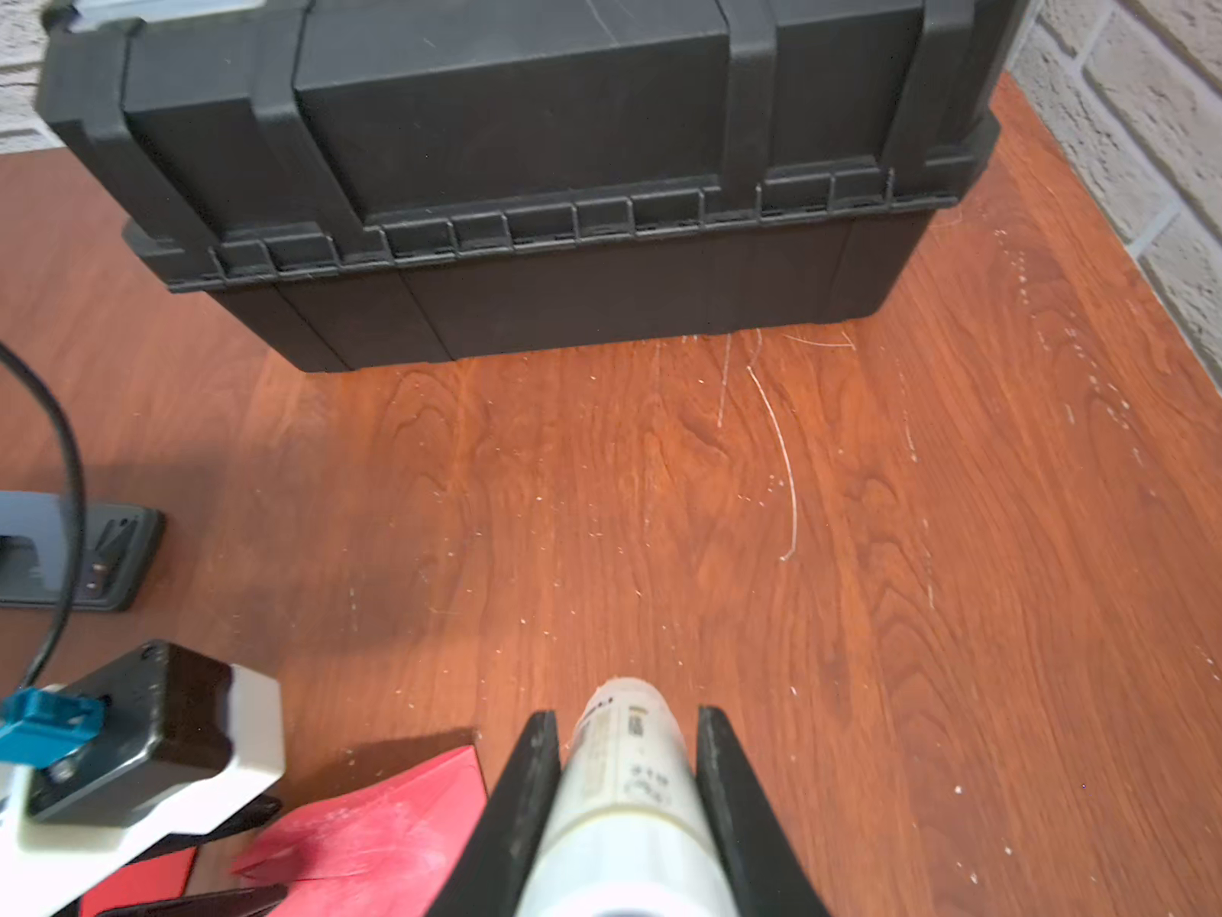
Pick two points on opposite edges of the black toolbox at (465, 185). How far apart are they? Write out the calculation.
Physical span ≈ 38.0 cm
Edge pixels: (103, 185), (970, 185)
Span in the image = 970 − 103 = 867 px
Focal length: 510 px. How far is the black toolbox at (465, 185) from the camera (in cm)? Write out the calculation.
Distance from the camera = focal length × physical span / span in the image = 510 × 38.0 / 867 = 22.4 cm
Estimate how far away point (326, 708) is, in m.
0.251
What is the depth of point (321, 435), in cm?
32.4
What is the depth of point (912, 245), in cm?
26.8
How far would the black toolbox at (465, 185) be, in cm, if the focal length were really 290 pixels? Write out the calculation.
Distance from the camera = focal length × physical span / span in the image = 290 × 38.0 / 867 = 12.7 cm
